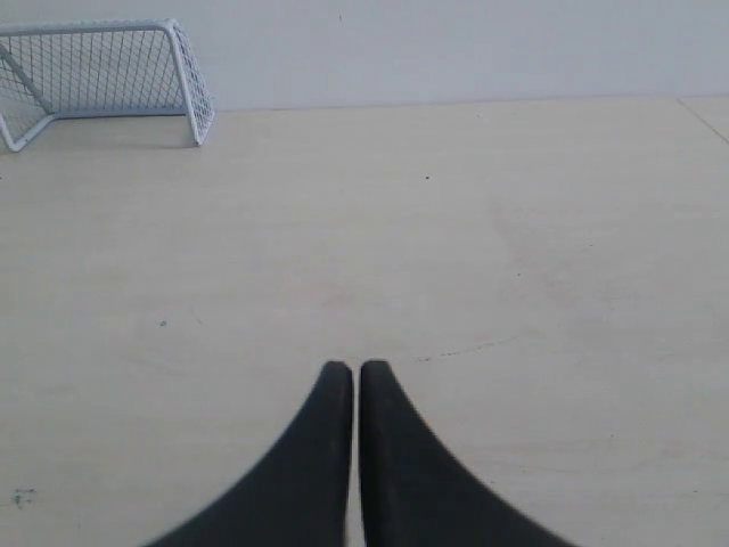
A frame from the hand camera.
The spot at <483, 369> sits 345 mm from the camera.
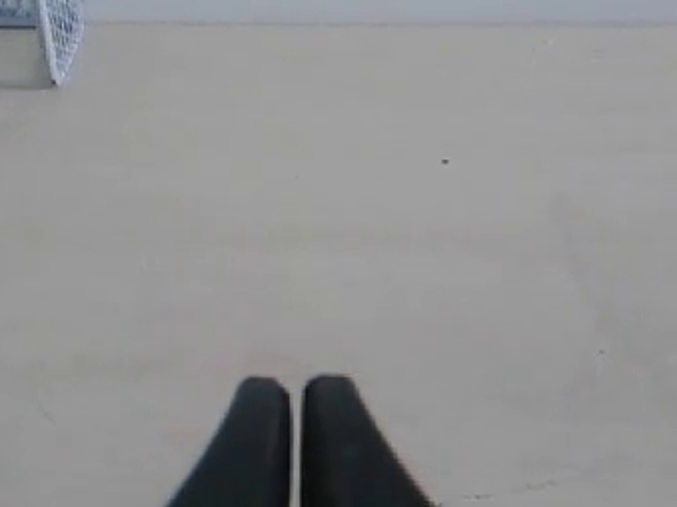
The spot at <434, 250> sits 478 mm from the camera.
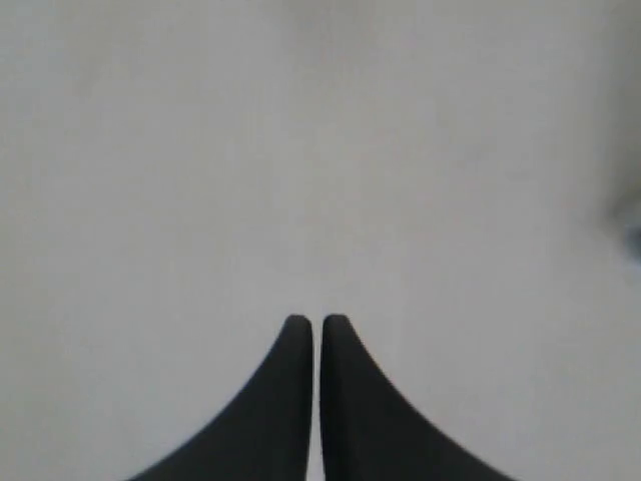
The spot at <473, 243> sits 152 mm from the camera.
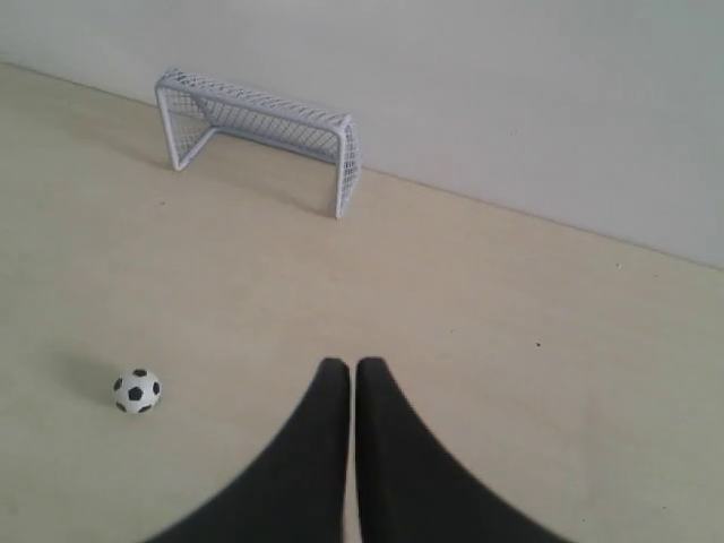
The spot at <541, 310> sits 561 mm from the camera.
